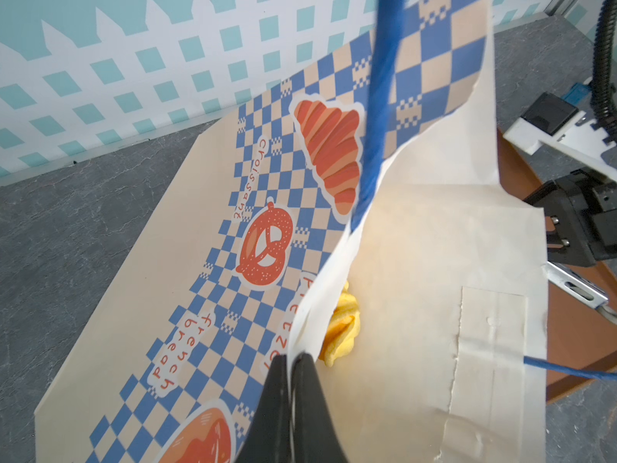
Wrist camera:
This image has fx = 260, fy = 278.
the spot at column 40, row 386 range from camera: 28.4 cm
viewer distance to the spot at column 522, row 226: 22.8 cm
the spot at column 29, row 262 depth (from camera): 32.8 cm
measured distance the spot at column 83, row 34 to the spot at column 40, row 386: 39.6 cm
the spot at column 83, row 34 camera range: 29.1 cm
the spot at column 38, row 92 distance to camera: 31.8 cm
